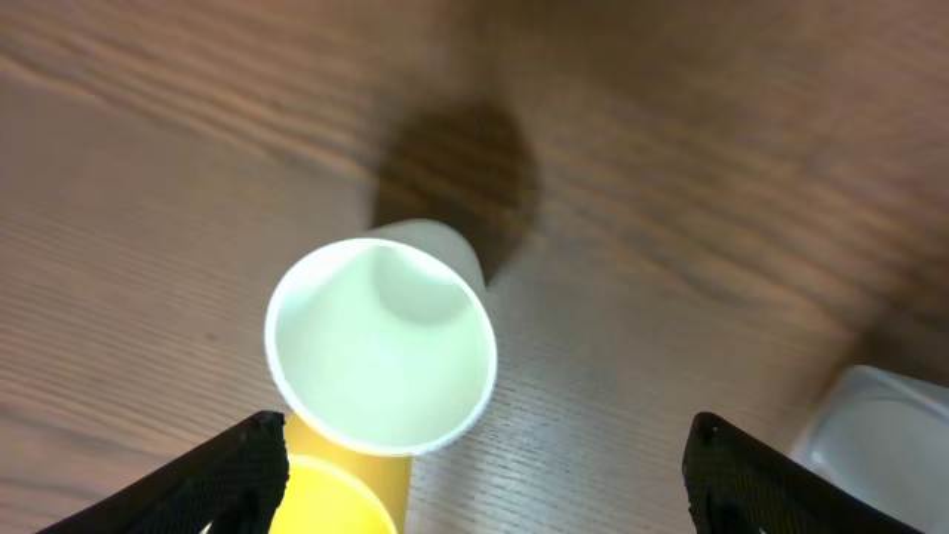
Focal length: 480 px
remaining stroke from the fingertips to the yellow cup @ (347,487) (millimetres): 49
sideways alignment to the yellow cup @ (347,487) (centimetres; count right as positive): -5
